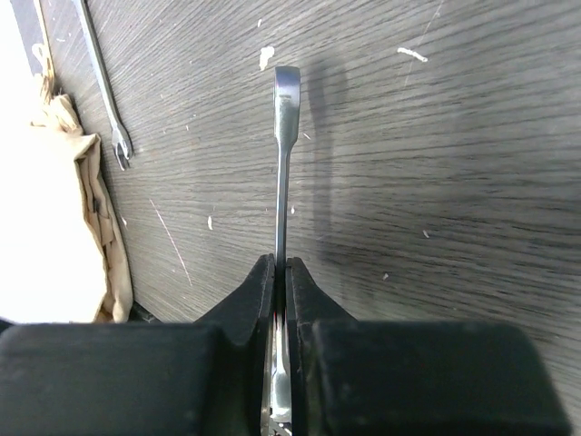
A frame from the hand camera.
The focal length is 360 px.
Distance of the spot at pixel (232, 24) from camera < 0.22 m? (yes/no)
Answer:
yes
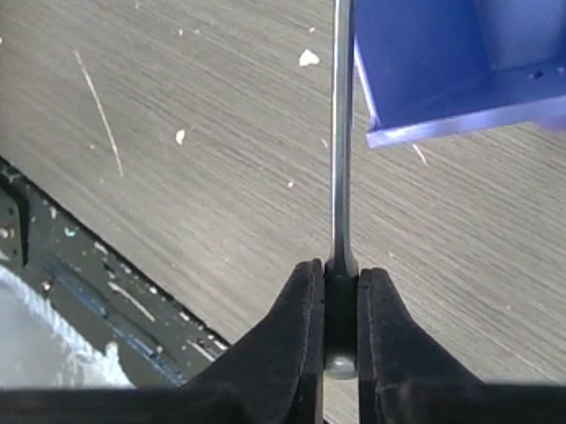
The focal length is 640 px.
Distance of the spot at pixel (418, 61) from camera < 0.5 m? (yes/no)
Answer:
yes
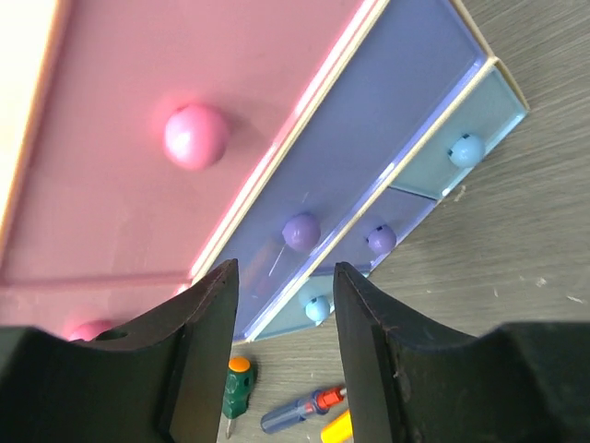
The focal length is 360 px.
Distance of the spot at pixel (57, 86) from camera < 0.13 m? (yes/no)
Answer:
yes
